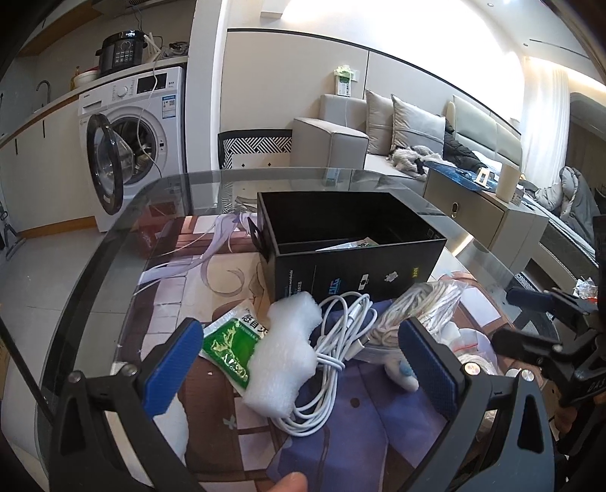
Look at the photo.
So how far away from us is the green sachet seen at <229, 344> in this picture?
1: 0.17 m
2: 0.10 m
1
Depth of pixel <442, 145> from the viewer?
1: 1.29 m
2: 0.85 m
1
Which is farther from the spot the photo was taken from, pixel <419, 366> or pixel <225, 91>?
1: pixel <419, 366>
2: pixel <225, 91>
2
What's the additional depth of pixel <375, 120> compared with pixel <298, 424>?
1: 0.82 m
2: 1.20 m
2
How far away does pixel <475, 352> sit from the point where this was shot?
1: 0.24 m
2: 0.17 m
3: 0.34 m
2
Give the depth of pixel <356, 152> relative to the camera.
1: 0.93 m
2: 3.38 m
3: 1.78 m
1
